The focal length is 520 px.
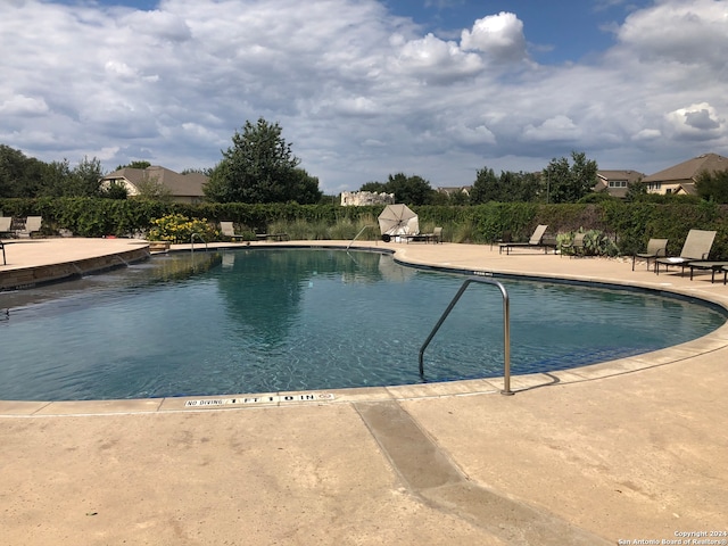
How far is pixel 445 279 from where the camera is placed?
14.1 m

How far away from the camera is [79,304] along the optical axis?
423 inches

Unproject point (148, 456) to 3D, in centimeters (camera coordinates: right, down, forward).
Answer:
(-141, 120, 340)

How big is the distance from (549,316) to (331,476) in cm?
719

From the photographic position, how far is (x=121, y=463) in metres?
3.30

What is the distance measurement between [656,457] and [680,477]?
263 mm

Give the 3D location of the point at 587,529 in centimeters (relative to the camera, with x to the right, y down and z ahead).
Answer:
(112, 128, 260)

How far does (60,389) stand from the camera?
583 cm

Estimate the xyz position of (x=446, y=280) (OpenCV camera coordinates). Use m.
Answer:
(2.21, 0.20, 13.89)

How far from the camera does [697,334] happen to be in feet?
26.1

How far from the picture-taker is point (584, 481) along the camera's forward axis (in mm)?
3084

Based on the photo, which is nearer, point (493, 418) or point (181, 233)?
point (493, 418)

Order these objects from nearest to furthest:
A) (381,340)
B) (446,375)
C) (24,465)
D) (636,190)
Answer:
1. (24,465)
2. (446,375)
3. (381,340)
4. (636,190)

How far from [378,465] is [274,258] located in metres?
17.8

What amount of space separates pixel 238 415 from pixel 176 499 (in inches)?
49.6

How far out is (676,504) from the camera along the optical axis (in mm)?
2824

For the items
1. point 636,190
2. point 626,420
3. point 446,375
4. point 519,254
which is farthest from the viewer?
point 636,190

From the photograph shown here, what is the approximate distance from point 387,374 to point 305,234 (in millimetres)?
22814

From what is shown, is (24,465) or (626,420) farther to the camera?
(626,420)

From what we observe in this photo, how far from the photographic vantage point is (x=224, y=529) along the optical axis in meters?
2.61

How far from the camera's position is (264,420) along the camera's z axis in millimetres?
4043

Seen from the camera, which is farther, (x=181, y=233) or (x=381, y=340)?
(x=181, y=233)

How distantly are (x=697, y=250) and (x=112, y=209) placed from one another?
26.2 metres
